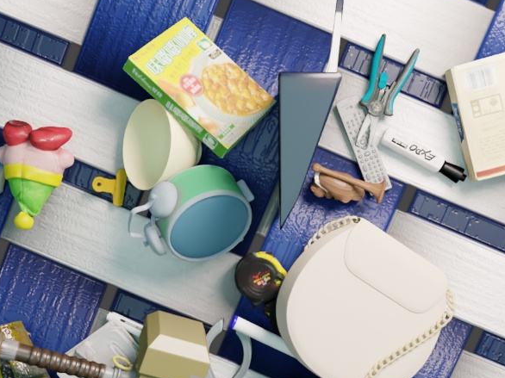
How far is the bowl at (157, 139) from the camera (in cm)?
105.4
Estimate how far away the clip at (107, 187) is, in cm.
109.1
